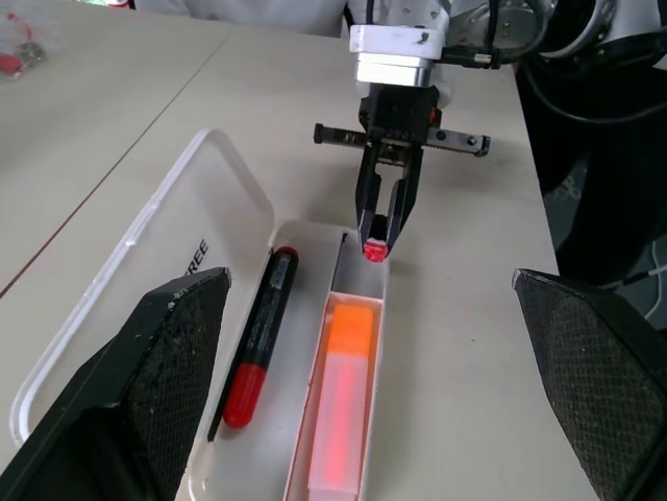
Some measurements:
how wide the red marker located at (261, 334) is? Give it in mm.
My estimate is 19 millimeters.

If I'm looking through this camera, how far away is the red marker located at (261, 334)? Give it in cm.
25.1 centimeters.

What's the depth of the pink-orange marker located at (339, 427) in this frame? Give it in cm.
That's 22.2 centimeters.

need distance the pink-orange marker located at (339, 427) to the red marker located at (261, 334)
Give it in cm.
The distance is about 7.1 centimeters.

